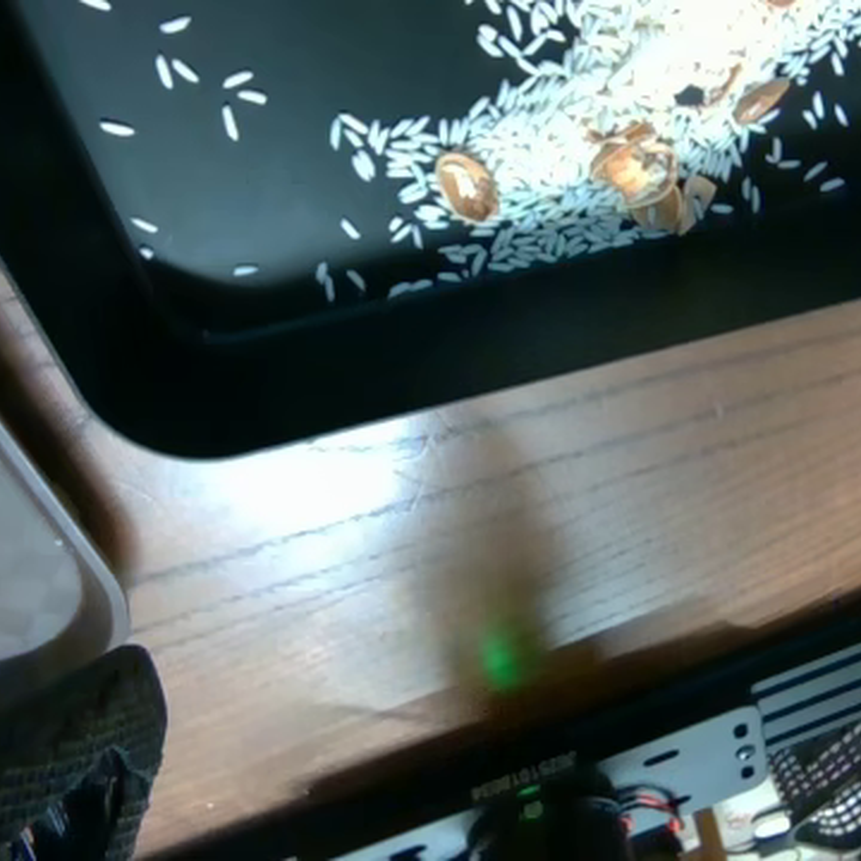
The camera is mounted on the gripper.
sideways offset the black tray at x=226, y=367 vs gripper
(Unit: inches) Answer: 3.1 left
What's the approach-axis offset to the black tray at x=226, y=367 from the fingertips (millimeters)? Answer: 115
